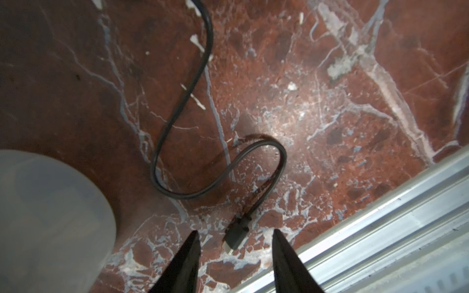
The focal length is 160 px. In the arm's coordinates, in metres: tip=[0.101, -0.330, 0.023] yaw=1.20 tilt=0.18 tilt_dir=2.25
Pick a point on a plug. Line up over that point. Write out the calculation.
Plug: at (238, 230)
Spot straight below the gripper: (231, 224)
Error right in the picture ≈ 0.004 m
Error up in the picture ≈ -0.003 m
Picture right, in the arm's axes = (cos(yaw), sin(yaw)) = (cos(1.20), sin(1.20)) = (0.362, 0.932)
Picture up, in the arm's axes = (-sin(yaw), cos(yaw)) = (-0.932, 0.362)
Move = error right × picture right + error up × picture up = 0.004 × (0.362, 0.932) + (-0.003) × (-0.932, 0.362) = (0.004, 0.003) m
Goal = tip + move = (0.101, -0.330) + (0.004, 0.003) = (0.105, -0.327) m
Distance to move = √(0.004² + 0.003²) = 0.005 m
Lined up before the move (within 0.02 m)? 0.005 < 0.02, so yes
